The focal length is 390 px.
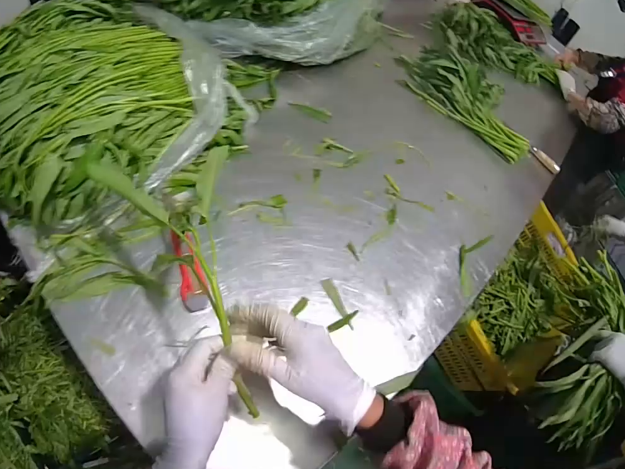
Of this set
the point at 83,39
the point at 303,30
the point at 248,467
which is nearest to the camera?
the point at 248,467

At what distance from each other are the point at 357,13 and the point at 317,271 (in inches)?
24.35

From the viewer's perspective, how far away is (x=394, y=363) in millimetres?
572

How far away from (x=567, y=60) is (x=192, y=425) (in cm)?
168.7

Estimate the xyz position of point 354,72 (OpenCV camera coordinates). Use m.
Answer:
(0.110, -0.388, 0.871)

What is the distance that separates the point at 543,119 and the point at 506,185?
0.878 m

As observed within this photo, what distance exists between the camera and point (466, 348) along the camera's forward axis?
0.977 meters

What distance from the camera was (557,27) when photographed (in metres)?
1.293

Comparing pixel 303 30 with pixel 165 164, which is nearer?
pixel 165 164

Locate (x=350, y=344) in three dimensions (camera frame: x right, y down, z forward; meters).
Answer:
(0.060, 0.164, 0.569)

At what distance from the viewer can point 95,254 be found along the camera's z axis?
0.526 metres

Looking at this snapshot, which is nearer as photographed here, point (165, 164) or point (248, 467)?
point (248, 467)

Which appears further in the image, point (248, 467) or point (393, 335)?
point (393, 335)

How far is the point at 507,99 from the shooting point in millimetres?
1512

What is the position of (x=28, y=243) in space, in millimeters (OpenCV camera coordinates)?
(-450, 5, 499)

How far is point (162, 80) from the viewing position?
1.913ft

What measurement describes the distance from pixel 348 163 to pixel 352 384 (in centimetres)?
48.2

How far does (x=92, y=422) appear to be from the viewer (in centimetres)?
88.4

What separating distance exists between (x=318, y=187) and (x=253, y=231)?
0.479ft

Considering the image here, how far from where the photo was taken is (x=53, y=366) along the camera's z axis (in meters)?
0.884

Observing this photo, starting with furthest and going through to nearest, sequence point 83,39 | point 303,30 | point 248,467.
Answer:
point 303,30, point 83,39, point 248,467

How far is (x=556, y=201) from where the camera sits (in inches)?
58.75

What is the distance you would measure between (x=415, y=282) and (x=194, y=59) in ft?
1.716
